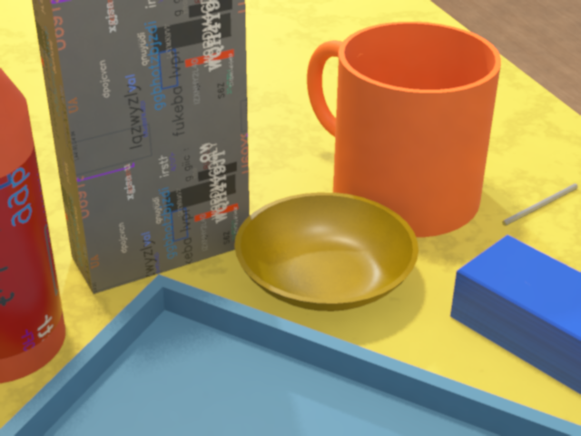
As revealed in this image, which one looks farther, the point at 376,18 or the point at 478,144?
the point at 376,18

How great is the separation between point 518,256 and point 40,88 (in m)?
0.37

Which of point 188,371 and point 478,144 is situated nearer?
point 188,371

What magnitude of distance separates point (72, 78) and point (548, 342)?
0.25 m

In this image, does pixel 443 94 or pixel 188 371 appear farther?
pixel 443 94

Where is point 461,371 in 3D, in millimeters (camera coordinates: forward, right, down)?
(456, 81, 73)

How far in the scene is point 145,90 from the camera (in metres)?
0.45

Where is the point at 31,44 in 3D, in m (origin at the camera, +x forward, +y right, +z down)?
(0.741, -0.200, -0.133)

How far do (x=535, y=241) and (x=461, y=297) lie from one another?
3.51 inches

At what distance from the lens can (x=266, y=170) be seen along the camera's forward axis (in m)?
0.60

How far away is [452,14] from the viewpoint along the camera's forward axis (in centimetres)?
258.8

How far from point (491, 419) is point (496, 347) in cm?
5.9

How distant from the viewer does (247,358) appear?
0.46m

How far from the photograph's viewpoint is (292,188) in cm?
58.2

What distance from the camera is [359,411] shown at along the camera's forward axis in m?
0.43

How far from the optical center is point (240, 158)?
499 millimetres

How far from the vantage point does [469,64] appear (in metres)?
0.56

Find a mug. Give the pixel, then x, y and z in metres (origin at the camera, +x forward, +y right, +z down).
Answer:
(410, 129), at (0.502, 0.063, -0.046)
